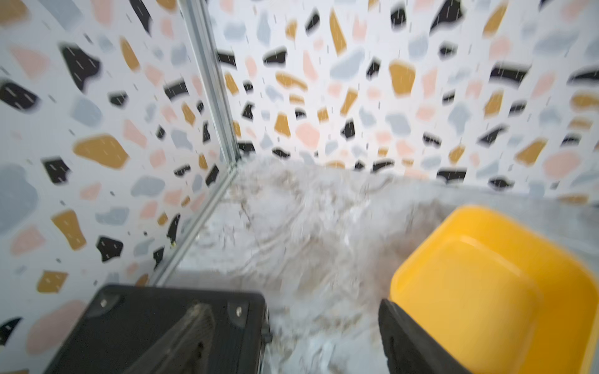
Query: In terms of depth, which comes first from the camera: point [119, 86] or the flat black case @ [162, 323]?
A: the flat black case @ [162, 323] B: point [119, 86]
Result: A
Query: Depth estimate for point [236, 174], please.
A: 12 centimetres B: 19 centimetres C: 48 centimetres D: 30 centimetres
Result: C
Query: Distance of the box @ [486, 284] from the lens?
A: 4 centimetres B: 31 centimetres C: 15 centimetres D: 8 centimetres
Result: B
Query: checking depth order, point [129, 92] or point [164, 128] nearer the camera?
A: point [164, 128] B: point [129, 92]
Result: B
Query: depth of point [369, 338]
A: 57 centimetres B: 26 centimetres
Result: B
Query: Depth of point [258, 267] from the viewer?
A: 33 centimetres B: 49 centimetres
Result: A
